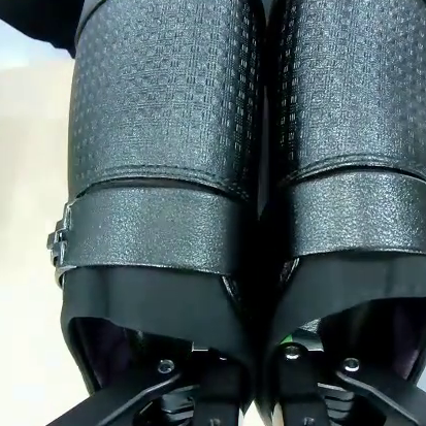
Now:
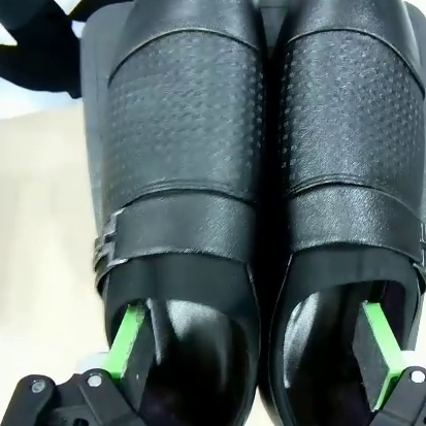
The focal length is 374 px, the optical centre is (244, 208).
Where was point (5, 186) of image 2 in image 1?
[12, 130]
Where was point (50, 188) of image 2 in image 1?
[55, 133]
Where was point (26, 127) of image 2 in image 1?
[37, 76]
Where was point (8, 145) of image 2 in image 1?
[18, 93]
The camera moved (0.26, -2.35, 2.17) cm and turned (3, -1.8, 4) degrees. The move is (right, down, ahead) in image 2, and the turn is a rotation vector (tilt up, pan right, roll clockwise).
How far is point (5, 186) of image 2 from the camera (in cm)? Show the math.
In image 1: (12, 130)
Lens distortion: too large to triangulate
Estimated depth ~ 30.3 cm
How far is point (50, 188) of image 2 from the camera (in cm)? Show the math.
In image 1: (55, 133)
Lens distortion: too large to triangulate
Estimated depth ~ 30.4 cm
